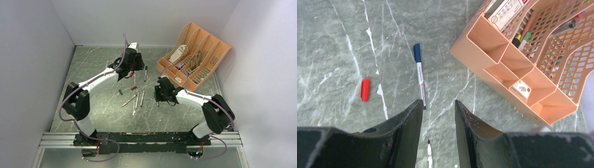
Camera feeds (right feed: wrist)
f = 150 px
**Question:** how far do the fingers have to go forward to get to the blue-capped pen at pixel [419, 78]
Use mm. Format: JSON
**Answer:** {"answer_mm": 130}

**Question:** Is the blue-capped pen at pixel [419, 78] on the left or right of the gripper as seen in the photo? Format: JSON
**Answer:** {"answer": "left"}

